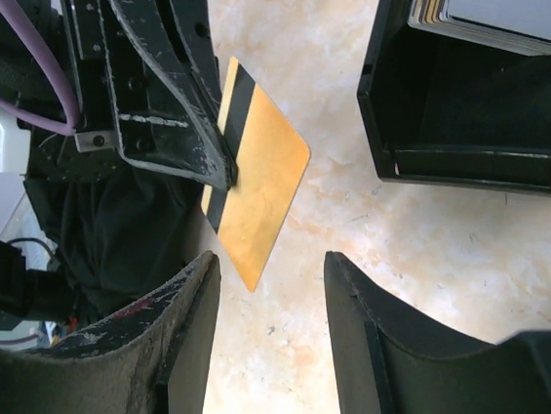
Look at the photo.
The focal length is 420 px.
1. What are the camera-frame x, y, z coordinates of the gold card, in centimetres? The axes are x forward, y left, z up.
(16.8, 1.5, -0.5)
